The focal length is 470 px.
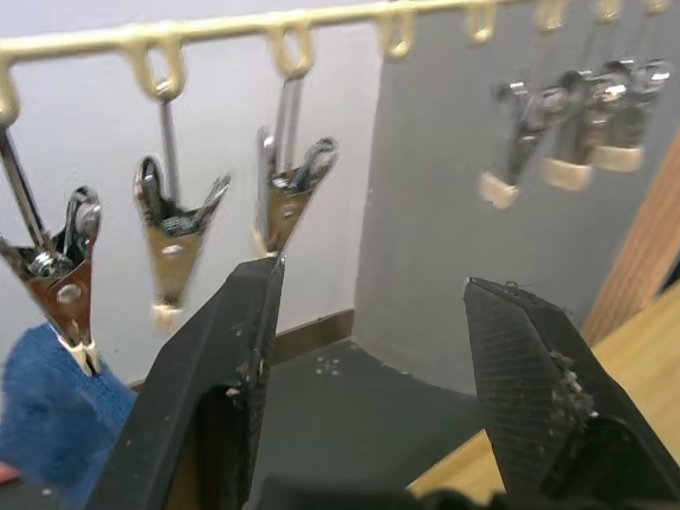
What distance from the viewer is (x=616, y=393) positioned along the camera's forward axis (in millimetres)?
65

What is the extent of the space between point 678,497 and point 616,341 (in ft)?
1.30

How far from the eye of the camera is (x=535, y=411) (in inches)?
2.80

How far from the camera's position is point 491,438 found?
0.09 meters

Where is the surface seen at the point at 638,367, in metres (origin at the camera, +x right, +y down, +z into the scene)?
(0.242, 0.091, 0.370)

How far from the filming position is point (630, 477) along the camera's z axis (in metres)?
0.06

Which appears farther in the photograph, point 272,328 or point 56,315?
point 56,315

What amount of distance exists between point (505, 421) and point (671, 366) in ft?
1.26

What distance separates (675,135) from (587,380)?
0.45 metres

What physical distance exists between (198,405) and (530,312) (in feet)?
0.18

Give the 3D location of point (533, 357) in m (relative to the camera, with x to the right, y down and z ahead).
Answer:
(0.031, 0.016, 0.073)

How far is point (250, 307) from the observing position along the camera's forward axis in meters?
0.07

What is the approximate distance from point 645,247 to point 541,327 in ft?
1.59

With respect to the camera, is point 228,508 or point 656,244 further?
point 656,244

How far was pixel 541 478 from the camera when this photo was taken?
0.224 ft

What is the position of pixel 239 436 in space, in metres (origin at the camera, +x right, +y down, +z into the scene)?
(-0.014, 0.025, 0.065)

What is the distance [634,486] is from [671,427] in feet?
1.11

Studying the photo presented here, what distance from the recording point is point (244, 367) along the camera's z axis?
64mm

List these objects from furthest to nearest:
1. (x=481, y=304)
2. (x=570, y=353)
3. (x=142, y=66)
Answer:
(x=142, y=66)
(x=481, y=304)
(x=570, y=353)

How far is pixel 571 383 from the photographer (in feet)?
0.21

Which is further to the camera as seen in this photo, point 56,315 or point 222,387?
point 56,315

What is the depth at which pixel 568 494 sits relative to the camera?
0.214 ft

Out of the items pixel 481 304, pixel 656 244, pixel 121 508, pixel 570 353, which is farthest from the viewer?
pixel 656 244
